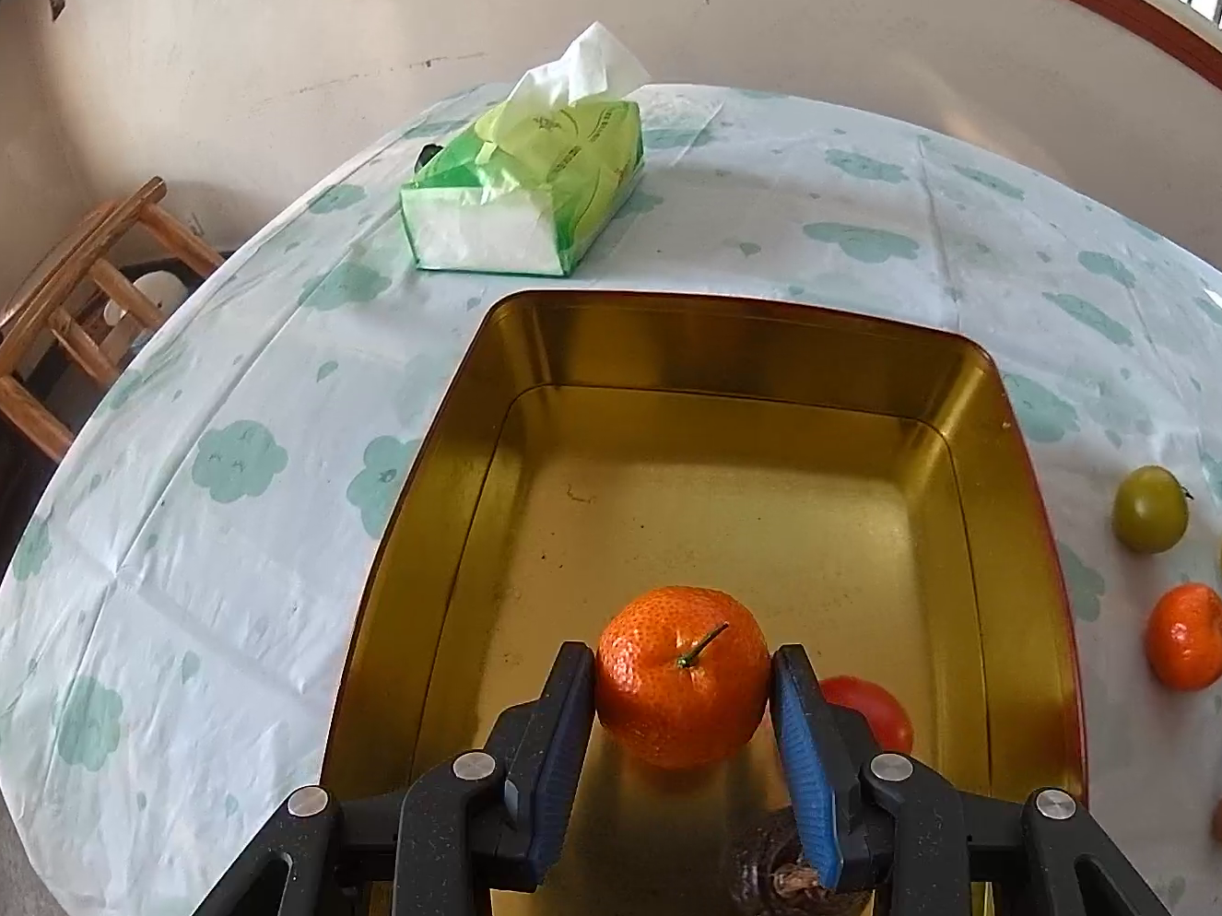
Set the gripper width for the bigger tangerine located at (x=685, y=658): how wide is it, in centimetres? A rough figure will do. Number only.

3

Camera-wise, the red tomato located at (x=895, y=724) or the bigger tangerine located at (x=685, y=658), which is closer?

bigger tangerine

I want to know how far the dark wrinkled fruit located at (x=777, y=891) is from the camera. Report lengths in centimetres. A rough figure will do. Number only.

11

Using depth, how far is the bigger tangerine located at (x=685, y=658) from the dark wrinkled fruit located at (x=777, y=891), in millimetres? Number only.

65

